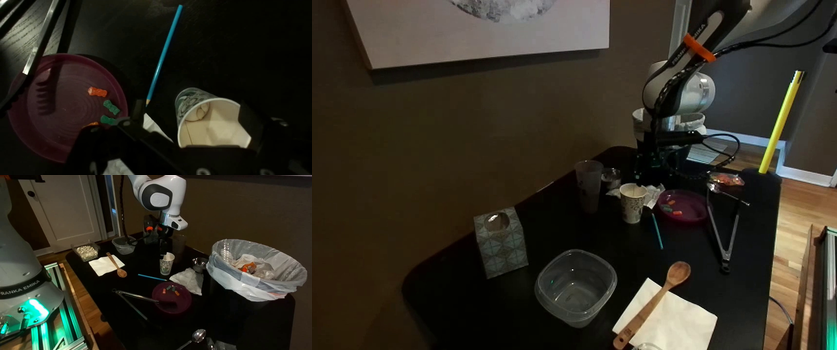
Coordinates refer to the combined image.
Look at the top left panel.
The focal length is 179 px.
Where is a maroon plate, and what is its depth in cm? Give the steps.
Location: (70, 102)
Edge pixels: (17, 135), (107, 70)
Span in pixels = sqrt((107 - 17)**2 + (135 - 70)**2) = 111 px
True span ~ 18.3 cm
Depth = focal length * true span / span in pixels = 179 * 18.3 / 111 = 29.5 cm
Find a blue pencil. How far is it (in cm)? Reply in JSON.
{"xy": [163, 53], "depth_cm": 29.4}
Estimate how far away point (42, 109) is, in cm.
30.1
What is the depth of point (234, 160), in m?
0.086
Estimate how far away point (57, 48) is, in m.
0.284
